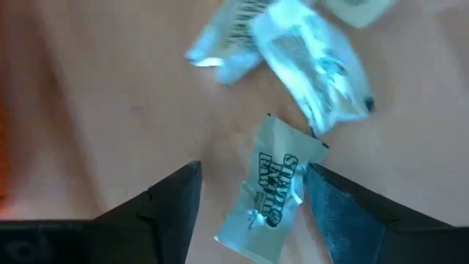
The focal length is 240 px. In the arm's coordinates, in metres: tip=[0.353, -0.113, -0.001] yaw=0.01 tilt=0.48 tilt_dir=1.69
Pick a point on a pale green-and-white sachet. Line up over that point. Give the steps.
Pale green-and-white sachet: pixel (270, 192)
Going straight down, the gripper lands at: (258, 175)
Offset right in the picture ≈ 0.006 m
Offset up in the picture ≈ -0.007 m
Picture right, in the arm's axes = (cos(yaw), sin(yaw)) = (cos(0.01), sin(0.01)) = (1.000, 0.010)
Picture up, in the arm's axes = (-sin(yaw), cos(yaw)) = (-0.010, 1.000)
Move = offset right × picture right + offset up × picture up = 0.006 × (1.000, 0.010) + (-0.007) × (-0.010, 1.000) = (0.006, -0.007) m
Goal = tip + move = (0.353, -0.113) + (0.006, -0.007) = (0.359, -0.120) m
Distance to move = √(0.006² + (-0.007)²) = 0.009 m
Lined up before the move (within 0.02 m)? 0.009 < 0.02, so yes
